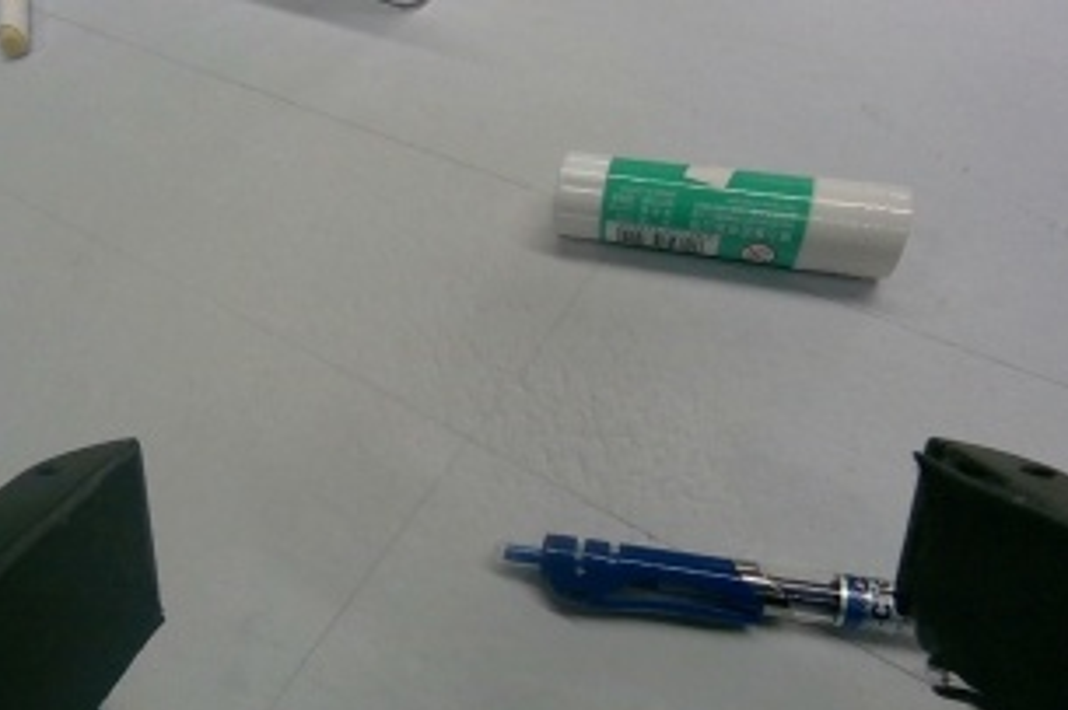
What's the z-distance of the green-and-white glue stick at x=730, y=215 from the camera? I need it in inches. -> The z-distance from the camera to the green-and-white glue stick at x=730, y=215 is 9 in.
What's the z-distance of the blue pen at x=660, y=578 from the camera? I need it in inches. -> The z-distance from the camera to the blue pen at x=660, y=578 is 7 in.
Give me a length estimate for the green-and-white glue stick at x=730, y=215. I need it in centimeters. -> End to end, the green-and-white glue stick at x=730, y=215 spans about 10 cm.
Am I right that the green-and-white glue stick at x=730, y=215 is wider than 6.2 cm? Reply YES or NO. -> NO
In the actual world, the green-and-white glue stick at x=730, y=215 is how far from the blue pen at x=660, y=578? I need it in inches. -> The distance from the green-and-white glue stick at x=730, y=215 to the blue pen at x=660, y=578 is 4 in.
